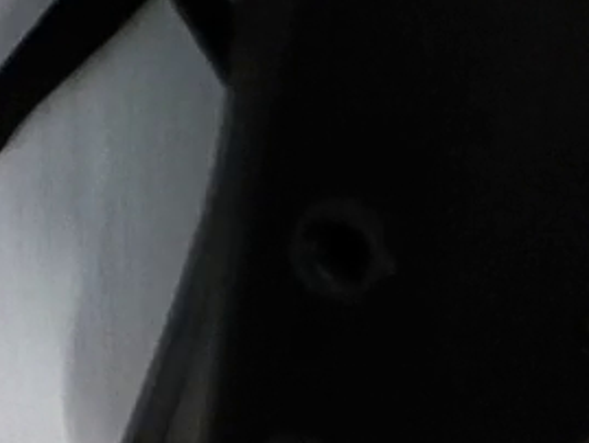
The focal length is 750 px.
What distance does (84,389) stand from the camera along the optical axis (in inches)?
5.60

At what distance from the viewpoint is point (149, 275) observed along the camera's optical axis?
0.133 meters

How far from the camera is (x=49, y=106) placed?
0.121 meters

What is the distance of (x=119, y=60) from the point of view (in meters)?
0.118

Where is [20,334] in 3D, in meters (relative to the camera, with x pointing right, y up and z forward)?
(-0.053, -0.023, 0.138)

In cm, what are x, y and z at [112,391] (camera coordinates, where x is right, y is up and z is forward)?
(-3.6, -3.4, 14.2)

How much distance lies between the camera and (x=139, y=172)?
125 mm

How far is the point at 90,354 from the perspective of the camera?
0.456 ft

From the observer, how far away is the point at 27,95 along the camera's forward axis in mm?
116

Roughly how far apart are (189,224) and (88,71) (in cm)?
3.1

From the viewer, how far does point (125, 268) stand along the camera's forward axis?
13.2 centimetres

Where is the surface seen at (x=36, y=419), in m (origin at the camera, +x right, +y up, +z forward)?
(-0.053, -0.042, 0.145)

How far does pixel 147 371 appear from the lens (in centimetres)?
14.0
